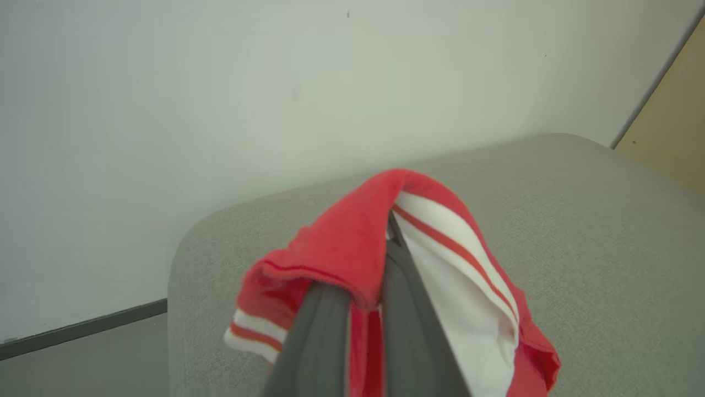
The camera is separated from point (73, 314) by 21.3 in.
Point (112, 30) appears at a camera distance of 11.1 in.
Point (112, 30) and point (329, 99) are 10.8 in apart.
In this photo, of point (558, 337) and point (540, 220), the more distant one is point (540, 220).
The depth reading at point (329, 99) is 17.0 in.
